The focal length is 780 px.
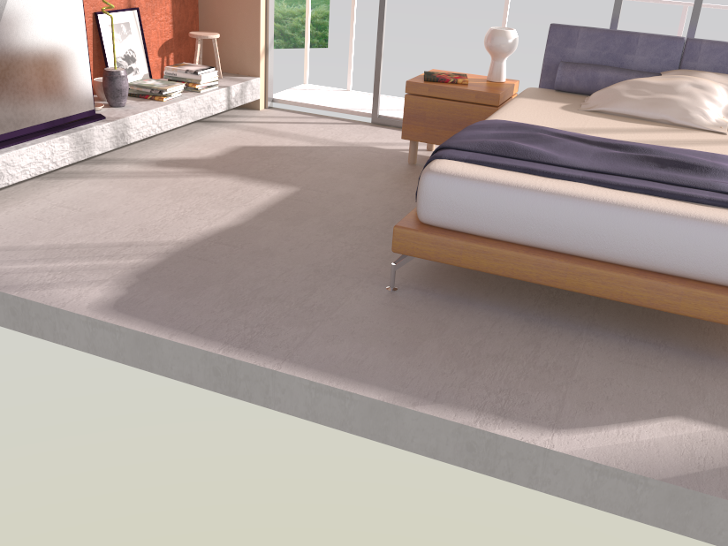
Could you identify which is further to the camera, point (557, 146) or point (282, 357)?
point (557, 146)

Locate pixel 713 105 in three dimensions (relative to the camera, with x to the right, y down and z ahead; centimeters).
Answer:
(196, -94, 441)

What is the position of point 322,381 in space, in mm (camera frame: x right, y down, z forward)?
(-148, 389, 2807)

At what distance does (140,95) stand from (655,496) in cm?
437

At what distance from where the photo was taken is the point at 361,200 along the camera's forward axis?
462 centimetres

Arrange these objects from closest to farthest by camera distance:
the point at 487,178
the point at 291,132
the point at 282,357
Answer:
the point at 282,357 → the point at 487,178 → the point at 291,132

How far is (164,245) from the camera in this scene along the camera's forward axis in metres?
3.84

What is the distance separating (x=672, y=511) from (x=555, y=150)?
176cm

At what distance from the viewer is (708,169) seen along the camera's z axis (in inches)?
133

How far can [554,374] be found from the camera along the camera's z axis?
295cm

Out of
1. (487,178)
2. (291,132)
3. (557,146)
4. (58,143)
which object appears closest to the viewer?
(487,178)

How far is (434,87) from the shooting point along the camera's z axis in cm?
506

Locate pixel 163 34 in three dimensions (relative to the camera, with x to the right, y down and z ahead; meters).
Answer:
(-1.56, -1.84, 6.07)

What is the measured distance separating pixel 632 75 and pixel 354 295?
2557 millimetres

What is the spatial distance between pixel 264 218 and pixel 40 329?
1.39m

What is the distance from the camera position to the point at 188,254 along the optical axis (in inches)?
148

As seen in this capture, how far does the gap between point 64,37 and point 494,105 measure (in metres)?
2.61

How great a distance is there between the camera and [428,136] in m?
5.20

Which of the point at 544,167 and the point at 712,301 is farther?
the point at 544,167

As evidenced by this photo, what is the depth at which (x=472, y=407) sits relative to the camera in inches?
107

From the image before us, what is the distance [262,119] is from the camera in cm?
626

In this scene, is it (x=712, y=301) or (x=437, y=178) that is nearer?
(x=712, y=301)

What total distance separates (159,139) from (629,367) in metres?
3.78
